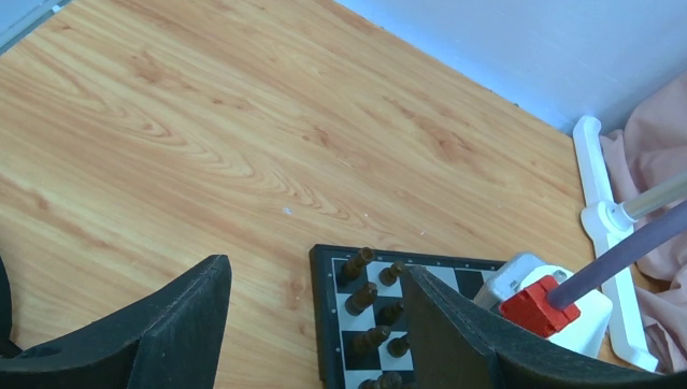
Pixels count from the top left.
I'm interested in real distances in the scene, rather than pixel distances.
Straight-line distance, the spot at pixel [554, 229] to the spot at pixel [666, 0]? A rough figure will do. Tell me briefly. Close to 29 centimetres.
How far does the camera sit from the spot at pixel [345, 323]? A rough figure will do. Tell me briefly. It's about 37 centimetres away.
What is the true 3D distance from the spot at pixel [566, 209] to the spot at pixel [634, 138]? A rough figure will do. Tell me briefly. Roughly 15 centimetres.
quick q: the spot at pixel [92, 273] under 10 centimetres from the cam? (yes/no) No.
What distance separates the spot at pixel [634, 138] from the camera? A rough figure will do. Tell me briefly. Depth: 64 centimetres.
